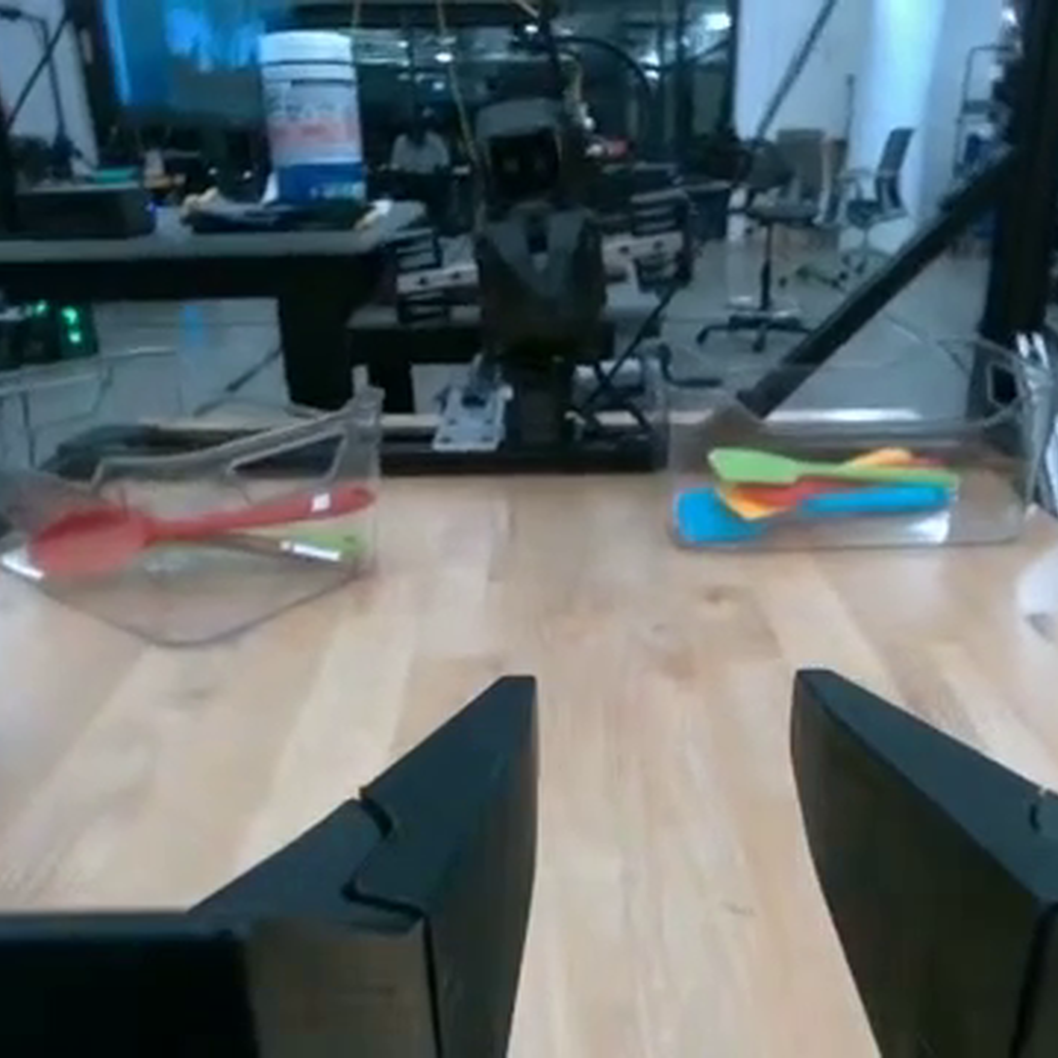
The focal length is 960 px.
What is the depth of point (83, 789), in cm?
38.4
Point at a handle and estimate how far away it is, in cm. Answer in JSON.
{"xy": [342, 501], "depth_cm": 55.3}
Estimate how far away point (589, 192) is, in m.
0.558
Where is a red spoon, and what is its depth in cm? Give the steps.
Location: (86, 545)
Opposite edges: (30, 550), (359, 509)
Span in the image = √((359 - 30)² + (550 - 509)²) = 332 px
True span ≈ 19.6 cm
Depth = focal length × true span / span in the image = 960 × 19.6 / 332 = 56.7 cm
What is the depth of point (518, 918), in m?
0.091
